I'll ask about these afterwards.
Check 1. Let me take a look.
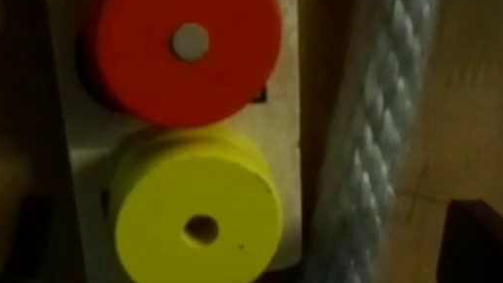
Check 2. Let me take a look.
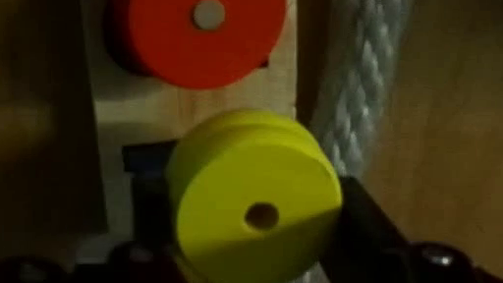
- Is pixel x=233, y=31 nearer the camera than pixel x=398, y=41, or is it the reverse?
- Pixel x=233, y=31 is in front.
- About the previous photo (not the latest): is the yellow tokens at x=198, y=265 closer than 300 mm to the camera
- Yes.
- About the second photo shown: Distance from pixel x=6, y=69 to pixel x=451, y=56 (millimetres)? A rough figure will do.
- Estimated: 125 mm.
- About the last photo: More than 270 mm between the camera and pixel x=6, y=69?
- No.
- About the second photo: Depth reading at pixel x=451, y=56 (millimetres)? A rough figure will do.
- Somewhere near 218 mm.
